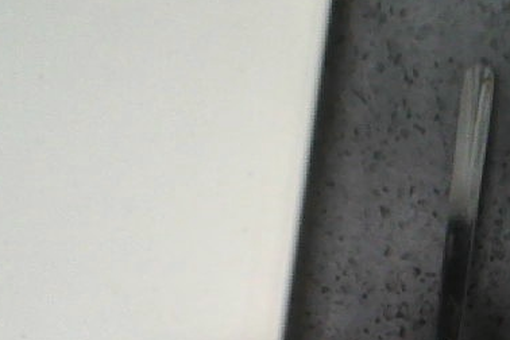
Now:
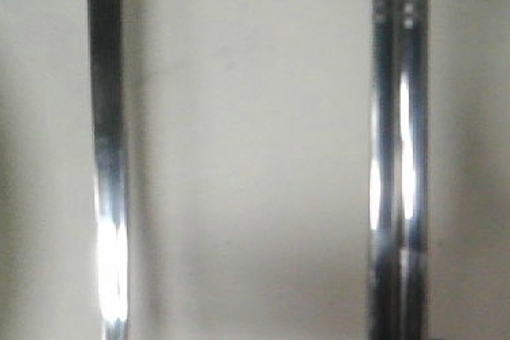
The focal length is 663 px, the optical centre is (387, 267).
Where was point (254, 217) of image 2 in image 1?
out of view
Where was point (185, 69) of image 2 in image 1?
out of view
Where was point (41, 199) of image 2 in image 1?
out of view
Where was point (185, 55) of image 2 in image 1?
out of view
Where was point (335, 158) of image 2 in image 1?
out of view
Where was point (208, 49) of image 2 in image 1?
out of view
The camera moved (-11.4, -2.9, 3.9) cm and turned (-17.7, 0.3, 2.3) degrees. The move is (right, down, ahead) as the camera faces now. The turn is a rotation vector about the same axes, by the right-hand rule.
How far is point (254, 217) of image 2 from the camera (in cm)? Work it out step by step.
Match in image 1: out of view, so can't triangulate
Depth by eye ≈ 14.4 cm
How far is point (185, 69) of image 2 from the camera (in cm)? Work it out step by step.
Match in image 1: out of view, so can't triangulate
Depth by eye ≈ 13.7 cm
